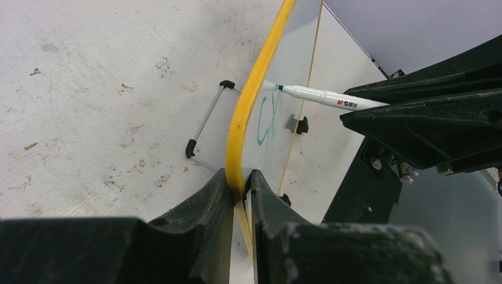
1. On which side, left or right, of the fingers is the white marker?
right
2. How far forward until the jaws are level with the white marker?
approx. 0.053 metres
